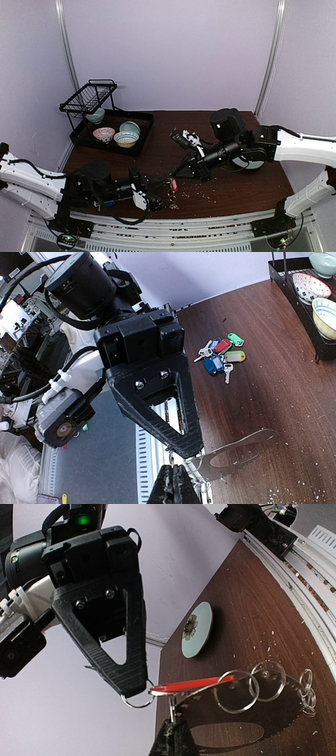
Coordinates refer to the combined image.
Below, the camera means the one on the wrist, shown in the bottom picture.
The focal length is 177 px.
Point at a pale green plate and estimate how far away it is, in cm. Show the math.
Pixel: (197, 630)
Opposite edges: (187, 658), (206, 601)
Apparent span = sqrt((206 - 187)^2 + (658 - 601)^2) = 60 px
Physical span ≈ 19.8 cm
Distance = focal length * physical span / apparent span = 177 * 19.8 / 60 = 58.4 cm
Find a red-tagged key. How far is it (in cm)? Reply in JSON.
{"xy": [189, 685], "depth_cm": 9.0}
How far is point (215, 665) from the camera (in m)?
0.456
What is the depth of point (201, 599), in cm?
67.3
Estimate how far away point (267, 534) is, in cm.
32.9
